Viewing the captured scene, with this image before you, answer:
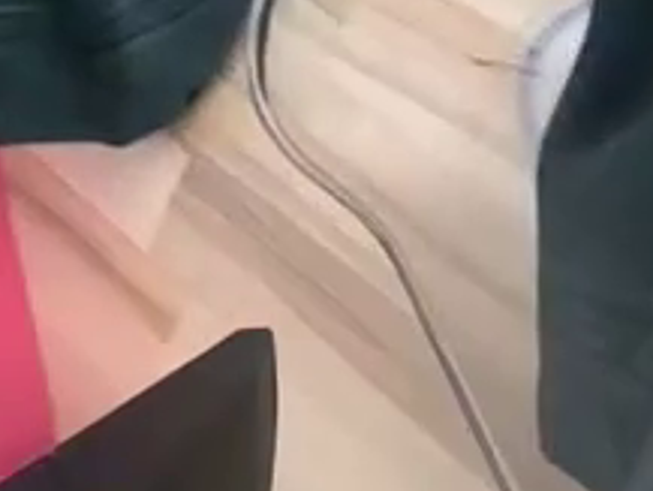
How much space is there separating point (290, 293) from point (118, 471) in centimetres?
25.7

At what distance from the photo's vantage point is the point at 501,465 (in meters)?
0.294

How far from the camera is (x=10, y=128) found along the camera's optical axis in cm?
32.5

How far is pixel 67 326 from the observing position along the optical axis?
0.391 meters

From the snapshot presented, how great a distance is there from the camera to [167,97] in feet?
1.105

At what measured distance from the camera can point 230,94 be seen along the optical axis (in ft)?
1.104

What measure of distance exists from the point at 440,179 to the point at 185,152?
0.102m

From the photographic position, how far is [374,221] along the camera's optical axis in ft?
1.015

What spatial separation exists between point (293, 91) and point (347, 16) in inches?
1.23

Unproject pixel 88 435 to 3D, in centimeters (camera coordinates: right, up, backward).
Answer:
(-1.9, -1.5, -8.0)

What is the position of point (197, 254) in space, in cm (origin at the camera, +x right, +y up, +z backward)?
(-4.5, -0.3, -35.1)

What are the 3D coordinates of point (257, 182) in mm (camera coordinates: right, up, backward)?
(-23, 22, -334)

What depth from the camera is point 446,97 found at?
0.291 meters

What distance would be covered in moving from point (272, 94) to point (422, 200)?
0.066m

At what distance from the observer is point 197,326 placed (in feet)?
1.163

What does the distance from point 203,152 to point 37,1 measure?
0.074 m

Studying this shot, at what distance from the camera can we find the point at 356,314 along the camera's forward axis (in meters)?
0.317
